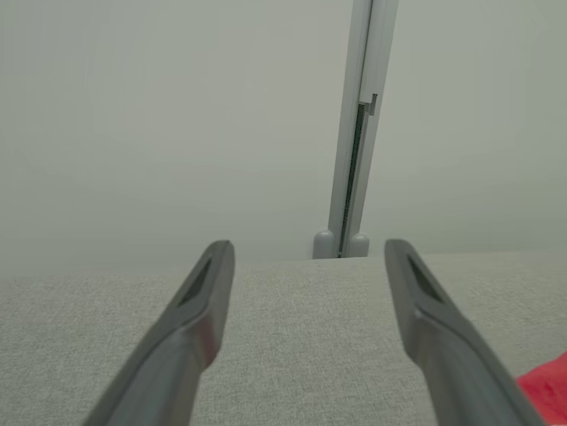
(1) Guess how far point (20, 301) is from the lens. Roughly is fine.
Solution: I'd say 35 centimetres.
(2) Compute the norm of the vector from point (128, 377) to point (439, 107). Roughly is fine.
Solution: roughly 69 centimetres
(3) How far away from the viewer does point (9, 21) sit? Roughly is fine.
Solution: It's roughly 54 centimetres from the lens.
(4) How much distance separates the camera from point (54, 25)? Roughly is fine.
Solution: Approximately 55 centimetres.
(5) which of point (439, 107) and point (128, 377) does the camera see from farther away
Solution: Point (439, 107) lies farther out.
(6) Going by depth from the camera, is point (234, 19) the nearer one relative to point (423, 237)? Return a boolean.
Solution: True
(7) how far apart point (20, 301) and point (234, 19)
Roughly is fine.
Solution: Looks like 46 centimetres.
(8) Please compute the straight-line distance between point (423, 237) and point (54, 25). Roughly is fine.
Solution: They're about 72 centimetres apart.
